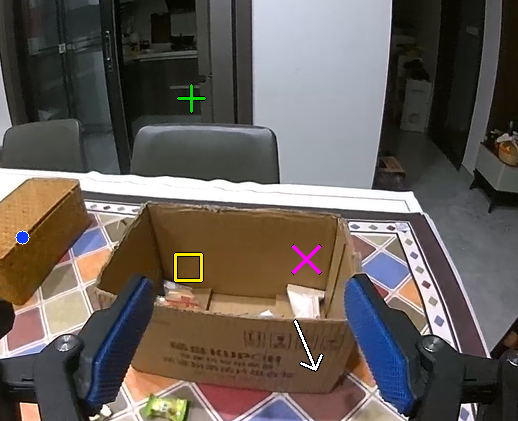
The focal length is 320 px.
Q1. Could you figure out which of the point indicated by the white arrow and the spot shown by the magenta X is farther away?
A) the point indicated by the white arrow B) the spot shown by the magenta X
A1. B

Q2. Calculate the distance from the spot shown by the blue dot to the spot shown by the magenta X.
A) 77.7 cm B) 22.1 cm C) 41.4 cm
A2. C

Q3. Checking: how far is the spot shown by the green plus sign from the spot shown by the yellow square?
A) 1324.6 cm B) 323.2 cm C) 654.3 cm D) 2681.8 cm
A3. B

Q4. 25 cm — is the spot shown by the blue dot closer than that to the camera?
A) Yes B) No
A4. B

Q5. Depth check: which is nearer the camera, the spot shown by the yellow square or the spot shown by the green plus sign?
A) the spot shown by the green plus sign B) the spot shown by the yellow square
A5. B

